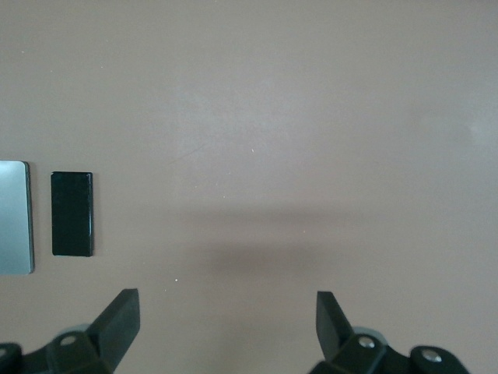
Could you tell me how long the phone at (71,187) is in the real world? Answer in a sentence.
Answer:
Judging from the image, the phone at (71,187) is about 6 inches long.
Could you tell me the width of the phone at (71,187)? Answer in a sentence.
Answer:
The breadth of the phone at (71,187) is about 3 inches.
